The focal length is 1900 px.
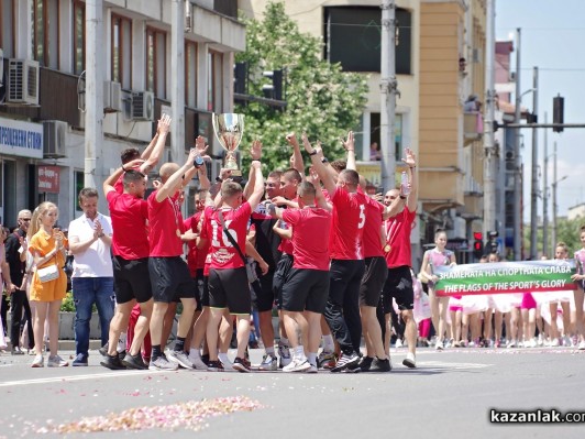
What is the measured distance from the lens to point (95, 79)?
1180 inches

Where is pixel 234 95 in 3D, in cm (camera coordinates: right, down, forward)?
(-148, -319, 4874)

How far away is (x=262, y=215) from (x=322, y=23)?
41.0 m

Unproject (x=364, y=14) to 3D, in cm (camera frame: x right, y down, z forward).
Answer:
(226, -642, 5951)

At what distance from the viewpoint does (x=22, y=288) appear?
2511cm

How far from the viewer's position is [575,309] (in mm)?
30581

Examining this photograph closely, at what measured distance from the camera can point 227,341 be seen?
1854 cm

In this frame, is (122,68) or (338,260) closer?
(338,260)

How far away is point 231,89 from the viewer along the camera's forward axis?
1963 inches

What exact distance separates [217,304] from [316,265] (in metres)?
1.05

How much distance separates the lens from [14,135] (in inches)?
1350

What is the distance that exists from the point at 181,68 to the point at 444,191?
28915 millimetres

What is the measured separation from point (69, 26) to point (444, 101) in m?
27.2

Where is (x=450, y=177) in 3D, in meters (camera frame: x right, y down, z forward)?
(5.34, -1.41, 64.15)

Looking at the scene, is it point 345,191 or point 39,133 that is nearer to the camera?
point 345,191

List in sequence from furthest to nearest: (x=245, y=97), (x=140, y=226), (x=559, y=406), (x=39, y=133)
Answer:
1. (x=245, y=97)
2. (x=39, y=133)
3. (x=140, y=226)
4. (x=559, y=406)

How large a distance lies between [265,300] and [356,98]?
35505 millimetres

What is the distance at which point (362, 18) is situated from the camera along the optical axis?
59.5 meters

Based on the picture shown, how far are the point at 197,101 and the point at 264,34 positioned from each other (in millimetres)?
7620

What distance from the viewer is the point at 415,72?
60.3 metres

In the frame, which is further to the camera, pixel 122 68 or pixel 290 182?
pixel 122 68

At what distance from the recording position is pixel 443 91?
63271 millimetres

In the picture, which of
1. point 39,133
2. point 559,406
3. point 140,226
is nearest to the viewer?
point 559,406
